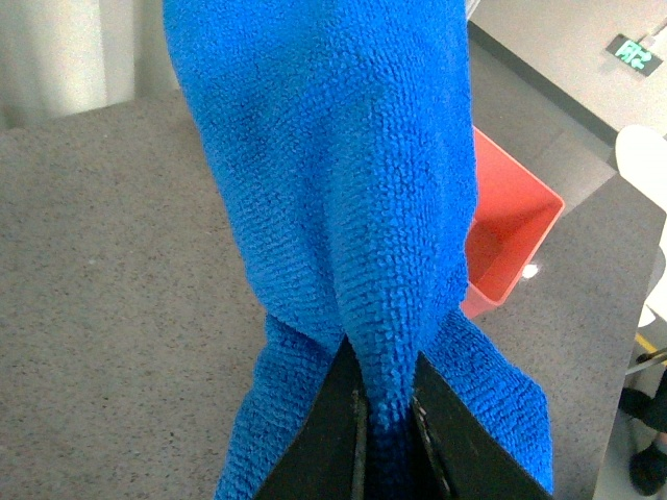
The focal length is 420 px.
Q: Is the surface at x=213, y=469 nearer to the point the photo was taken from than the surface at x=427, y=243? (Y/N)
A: N
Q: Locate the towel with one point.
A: x=334, y=188
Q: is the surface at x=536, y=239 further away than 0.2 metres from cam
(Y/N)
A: Y
